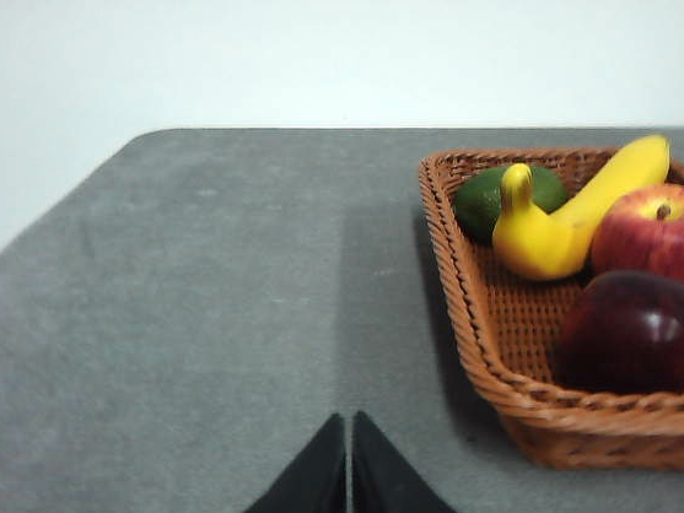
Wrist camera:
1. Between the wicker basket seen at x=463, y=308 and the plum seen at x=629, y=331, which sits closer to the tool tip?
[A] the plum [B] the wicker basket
B
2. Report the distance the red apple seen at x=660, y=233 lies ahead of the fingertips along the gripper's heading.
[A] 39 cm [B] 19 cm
B
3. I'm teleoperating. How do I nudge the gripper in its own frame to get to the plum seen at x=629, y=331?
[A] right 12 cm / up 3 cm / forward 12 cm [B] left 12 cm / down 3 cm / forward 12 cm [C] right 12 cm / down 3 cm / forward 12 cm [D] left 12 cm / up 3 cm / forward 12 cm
C
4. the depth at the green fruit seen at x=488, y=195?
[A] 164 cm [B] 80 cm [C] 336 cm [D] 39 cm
D
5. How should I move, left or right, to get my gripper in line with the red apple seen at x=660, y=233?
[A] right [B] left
A
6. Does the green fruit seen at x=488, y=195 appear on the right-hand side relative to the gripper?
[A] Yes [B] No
A
